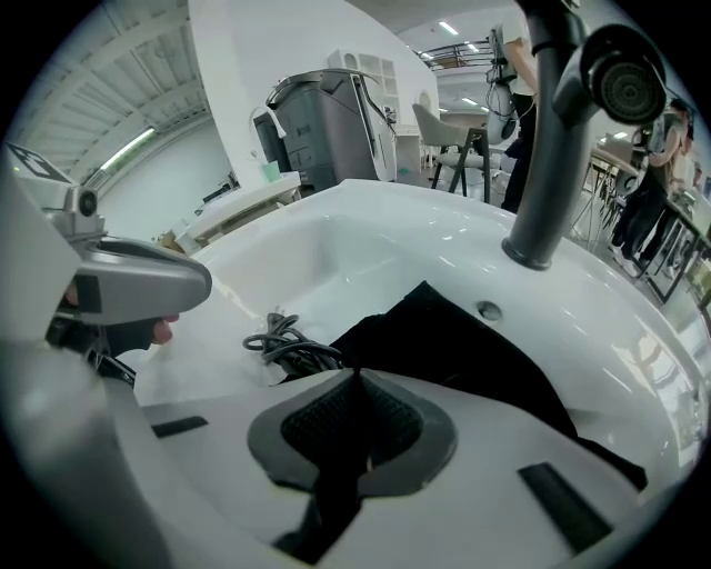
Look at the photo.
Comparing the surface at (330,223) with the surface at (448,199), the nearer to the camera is the surface at (448,199).
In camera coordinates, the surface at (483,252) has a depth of 11.8 centimetres.
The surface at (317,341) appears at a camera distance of 20.7 centimetres.
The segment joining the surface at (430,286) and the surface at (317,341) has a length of 15.2 centimetres.
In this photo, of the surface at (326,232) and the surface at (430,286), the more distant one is the surface at (326,232).
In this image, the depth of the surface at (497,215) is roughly 14.4 centimetres.
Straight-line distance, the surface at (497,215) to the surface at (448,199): 6.2 centimetres.
